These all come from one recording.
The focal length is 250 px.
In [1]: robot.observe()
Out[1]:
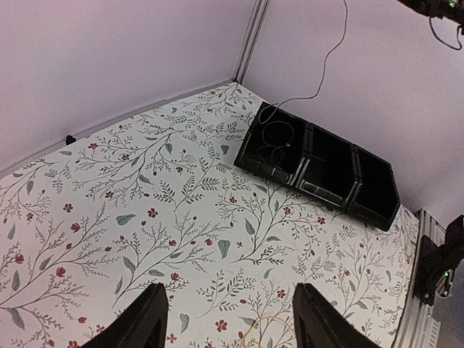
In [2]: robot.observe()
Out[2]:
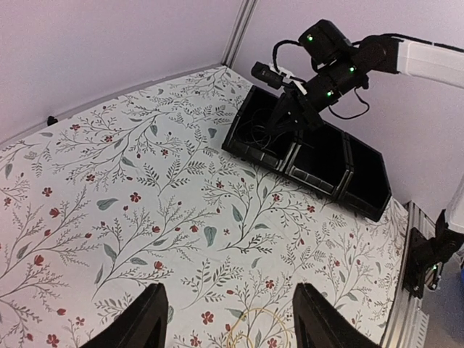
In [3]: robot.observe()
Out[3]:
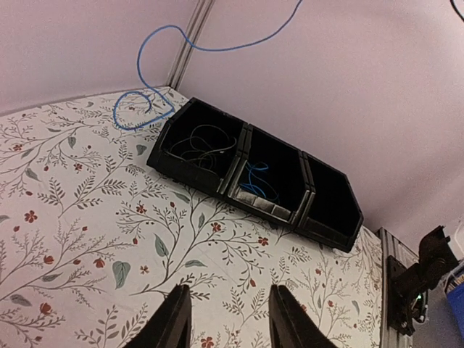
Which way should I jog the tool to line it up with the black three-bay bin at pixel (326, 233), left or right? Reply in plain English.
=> Right for the black three-bay bin at pixel (326, 233).
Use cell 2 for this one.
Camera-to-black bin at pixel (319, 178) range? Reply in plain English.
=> Somewhere near 44.7 centimeters.
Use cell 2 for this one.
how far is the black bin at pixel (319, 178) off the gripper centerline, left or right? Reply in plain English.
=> Approximately 16.8 centimeters to the right.
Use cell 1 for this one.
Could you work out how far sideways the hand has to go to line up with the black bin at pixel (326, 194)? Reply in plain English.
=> Should be 18.6 centimeters to the right.
